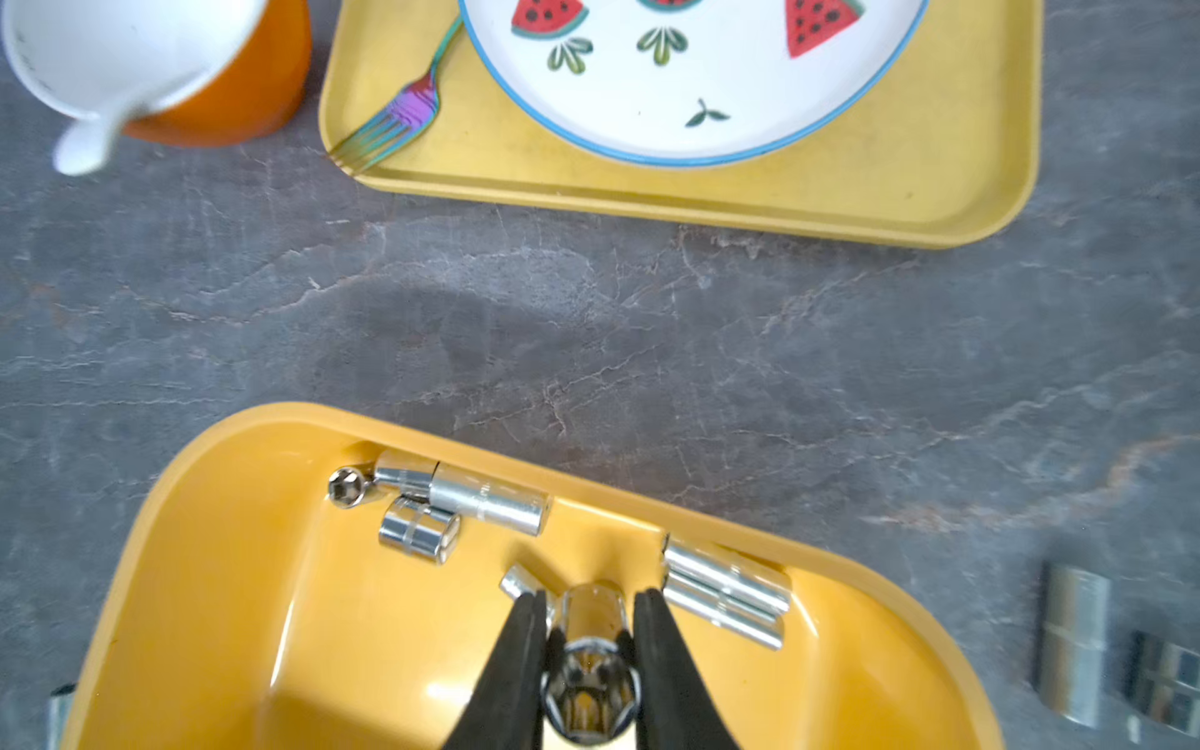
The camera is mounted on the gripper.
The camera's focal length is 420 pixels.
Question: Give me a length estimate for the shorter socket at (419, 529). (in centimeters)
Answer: 3.0 cm

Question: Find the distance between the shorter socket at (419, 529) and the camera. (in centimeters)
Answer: 16.4 cm

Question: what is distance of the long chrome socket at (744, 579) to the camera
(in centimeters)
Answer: 15.5 cm

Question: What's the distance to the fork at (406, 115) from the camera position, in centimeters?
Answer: 20.0 cm

